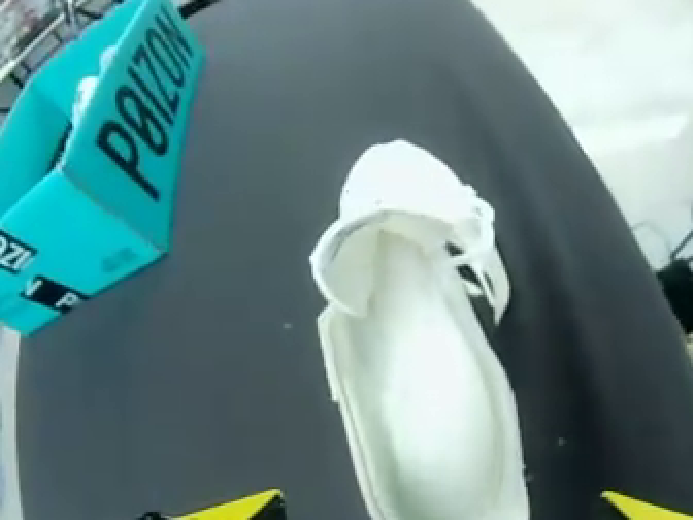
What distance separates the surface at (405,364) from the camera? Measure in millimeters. About 196mm from the camera.
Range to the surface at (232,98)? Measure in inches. About 20.7in from the camera.
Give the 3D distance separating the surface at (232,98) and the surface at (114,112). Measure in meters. About 0.177m.
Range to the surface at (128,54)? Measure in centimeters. The surface at (128,54) sits about 41.3cm away.
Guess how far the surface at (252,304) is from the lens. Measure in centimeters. Somewhere near 36.0cm.
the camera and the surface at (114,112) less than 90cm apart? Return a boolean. true
